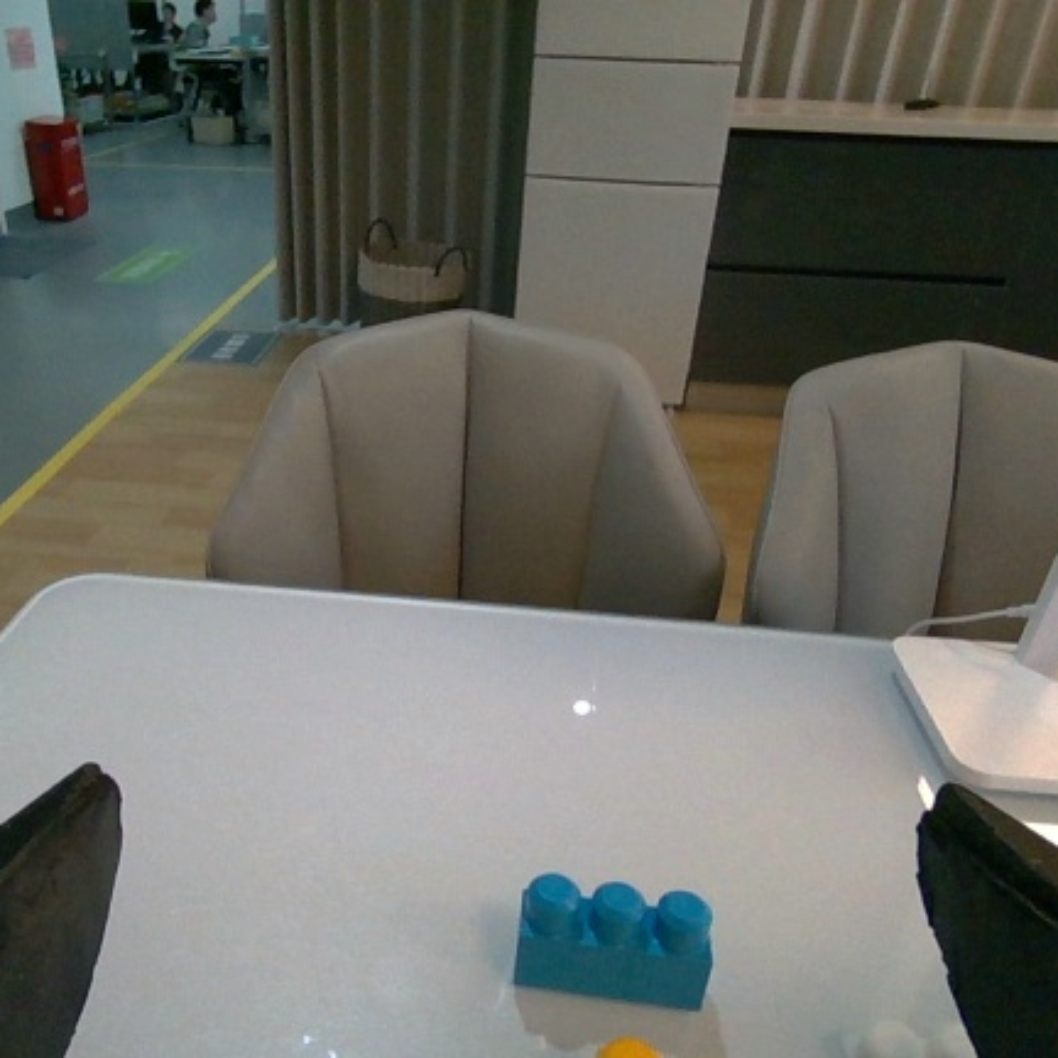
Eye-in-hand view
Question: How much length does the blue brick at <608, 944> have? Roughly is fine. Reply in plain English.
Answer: My estimate is 92 mm.

